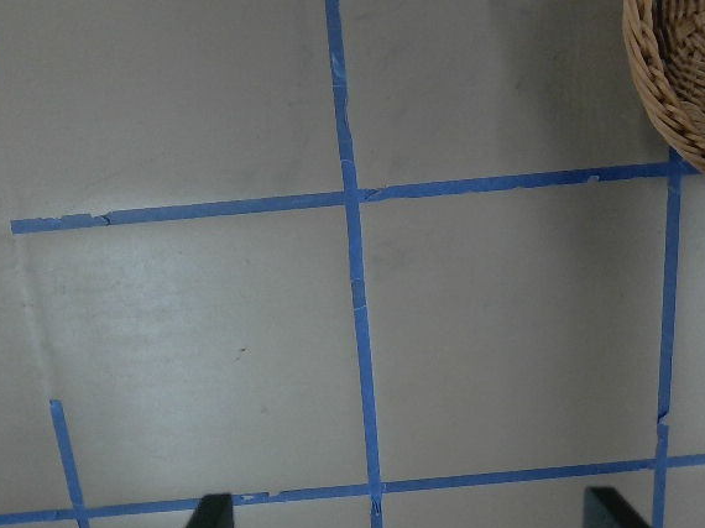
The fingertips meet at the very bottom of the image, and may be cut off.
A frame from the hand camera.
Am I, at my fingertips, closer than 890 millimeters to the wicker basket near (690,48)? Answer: Yes.
